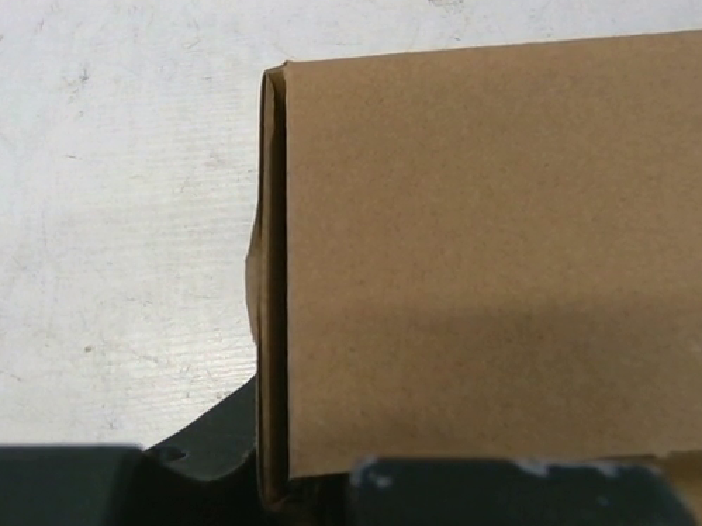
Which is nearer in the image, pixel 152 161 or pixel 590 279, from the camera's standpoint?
pixel 590 279

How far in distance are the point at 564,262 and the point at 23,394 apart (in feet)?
0.81

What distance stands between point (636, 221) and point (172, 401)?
0.21 meters

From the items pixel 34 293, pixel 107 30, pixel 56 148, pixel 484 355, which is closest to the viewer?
pixel 484 355

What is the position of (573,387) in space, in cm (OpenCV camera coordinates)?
(2.8, 1.6, 6.9)

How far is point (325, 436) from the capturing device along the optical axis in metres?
0.07

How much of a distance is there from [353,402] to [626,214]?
4.6 centimetres

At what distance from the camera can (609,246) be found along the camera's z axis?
0.08 metres

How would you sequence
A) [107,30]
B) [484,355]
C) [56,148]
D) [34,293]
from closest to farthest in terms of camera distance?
[484,355]
[34,293]
[56,148]
[107,30]

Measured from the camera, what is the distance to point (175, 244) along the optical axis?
10.25 inches

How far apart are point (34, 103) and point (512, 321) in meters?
0.30

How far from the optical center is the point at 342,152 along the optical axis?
82 mm

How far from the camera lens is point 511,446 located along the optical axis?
2.62 inches

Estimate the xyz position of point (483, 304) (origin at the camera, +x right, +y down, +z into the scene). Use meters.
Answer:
(0.018, 0.006, 0.074)

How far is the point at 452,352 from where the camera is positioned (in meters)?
0.07

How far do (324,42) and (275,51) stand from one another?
0.03 meters

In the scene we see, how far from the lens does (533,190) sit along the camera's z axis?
8.0cm

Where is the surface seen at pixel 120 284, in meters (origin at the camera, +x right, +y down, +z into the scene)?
(-0.108, 0.010, 0.255)

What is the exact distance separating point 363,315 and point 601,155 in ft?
0.14

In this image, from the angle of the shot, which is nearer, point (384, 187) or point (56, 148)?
point (384, 187)

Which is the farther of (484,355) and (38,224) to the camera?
(38,224)

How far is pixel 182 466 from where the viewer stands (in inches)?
2.58

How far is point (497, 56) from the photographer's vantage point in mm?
89
